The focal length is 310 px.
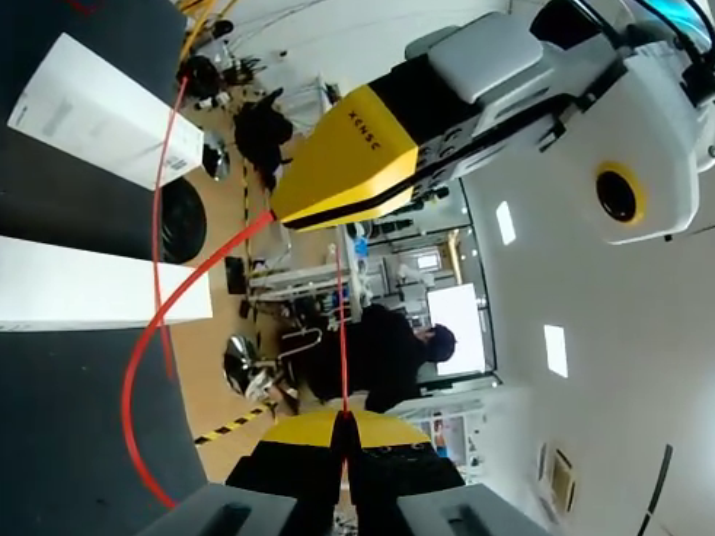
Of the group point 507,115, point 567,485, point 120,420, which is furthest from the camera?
point 567,485

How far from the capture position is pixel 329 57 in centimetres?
244.6

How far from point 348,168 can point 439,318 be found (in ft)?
6.929

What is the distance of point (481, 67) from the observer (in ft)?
0.212

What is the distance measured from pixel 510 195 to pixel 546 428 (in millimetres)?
3278

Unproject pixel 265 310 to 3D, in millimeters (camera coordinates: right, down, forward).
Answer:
(-668, 312, 2157)

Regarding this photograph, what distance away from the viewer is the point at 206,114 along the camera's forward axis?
1.729 m

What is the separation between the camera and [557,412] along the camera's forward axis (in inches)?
112.26

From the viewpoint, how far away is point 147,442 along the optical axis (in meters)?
0.286

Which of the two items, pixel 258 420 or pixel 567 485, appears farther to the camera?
pixel 567 485

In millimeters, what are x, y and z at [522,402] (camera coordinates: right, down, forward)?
(2529, 2018, 3870)

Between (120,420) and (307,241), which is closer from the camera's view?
(120,420)

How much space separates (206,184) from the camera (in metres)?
1.695

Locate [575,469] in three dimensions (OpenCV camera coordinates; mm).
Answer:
(2398, 2134, 2132)

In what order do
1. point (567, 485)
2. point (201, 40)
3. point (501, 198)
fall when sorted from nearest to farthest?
point (201, 40) < point (567, 485) < point (501, 198)

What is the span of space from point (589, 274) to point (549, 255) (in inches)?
33.27

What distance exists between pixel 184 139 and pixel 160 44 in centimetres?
32.0

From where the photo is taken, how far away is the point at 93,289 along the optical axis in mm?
190

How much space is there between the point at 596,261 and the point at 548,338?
1.552m

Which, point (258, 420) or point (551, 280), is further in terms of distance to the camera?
point (551, 280)

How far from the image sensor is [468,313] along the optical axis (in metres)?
1.998

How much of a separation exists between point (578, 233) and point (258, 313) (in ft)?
9.274

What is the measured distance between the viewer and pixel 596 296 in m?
2.096
